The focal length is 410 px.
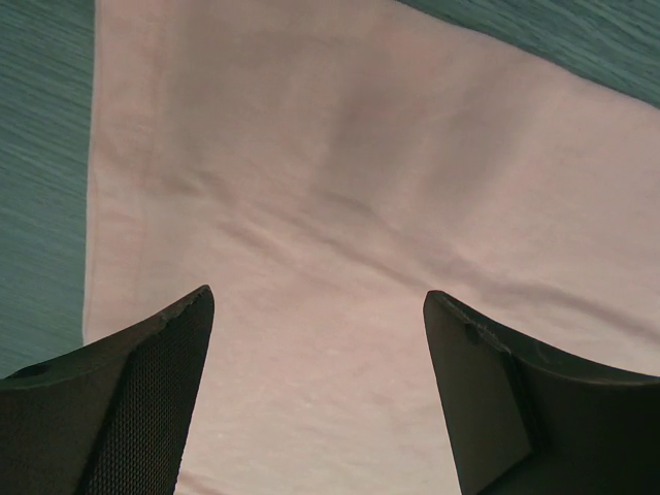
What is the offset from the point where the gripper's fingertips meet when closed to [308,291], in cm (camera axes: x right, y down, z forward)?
(-0.9, 0.4, 7.3)

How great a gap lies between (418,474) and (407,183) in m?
0.21

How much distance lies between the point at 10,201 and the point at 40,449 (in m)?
0.20

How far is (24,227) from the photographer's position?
216mm

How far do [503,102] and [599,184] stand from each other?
0.204ft

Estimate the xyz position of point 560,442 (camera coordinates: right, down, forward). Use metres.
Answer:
(0.039, 0.033, 0.068)

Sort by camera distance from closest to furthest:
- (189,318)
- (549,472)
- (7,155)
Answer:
(549,472), (189,318), (7,155)

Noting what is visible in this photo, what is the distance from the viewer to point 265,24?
0.17 m

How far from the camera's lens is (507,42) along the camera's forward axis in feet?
0.55

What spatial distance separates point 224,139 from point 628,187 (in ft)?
0.63

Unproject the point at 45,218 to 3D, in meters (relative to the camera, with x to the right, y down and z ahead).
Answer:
(-0.152, -0.017, 0.213)

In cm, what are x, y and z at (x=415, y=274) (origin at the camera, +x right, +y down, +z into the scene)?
(4.4, 1.3, 21.4)

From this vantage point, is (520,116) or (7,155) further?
(7,155)

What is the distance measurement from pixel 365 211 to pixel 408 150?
0.118 ft

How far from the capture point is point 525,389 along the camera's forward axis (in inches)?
3.11

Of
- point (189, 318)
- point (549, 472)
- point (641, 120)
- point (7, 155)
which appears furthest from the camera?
point (7, 155)

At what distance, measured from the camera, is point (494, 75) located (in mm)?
172

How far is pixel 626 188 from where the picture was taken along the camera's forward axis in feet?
0.62

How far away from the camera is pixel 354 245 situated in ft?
0.69

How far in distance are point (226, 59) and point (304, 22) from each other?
0.04 metres

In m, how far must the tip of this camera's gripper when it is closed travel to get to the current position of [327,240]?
0.06

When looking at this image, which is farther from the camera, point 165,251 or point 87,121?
point 165,251

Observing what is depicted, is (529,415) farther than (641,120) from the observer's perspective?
No

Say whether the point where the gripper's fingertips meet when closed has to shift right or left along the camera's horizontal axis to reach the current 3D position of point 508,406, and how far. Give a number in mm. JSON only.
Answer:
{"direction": "right", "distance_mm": 41}

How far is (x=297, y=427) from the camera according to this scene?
0.27 meters

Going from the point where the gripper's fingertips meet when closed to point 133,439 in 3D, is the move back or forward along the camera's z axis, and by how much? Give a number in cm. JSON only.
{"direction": "back", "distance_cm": 6.2}

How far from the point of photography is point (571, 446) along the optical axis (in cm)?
6.5
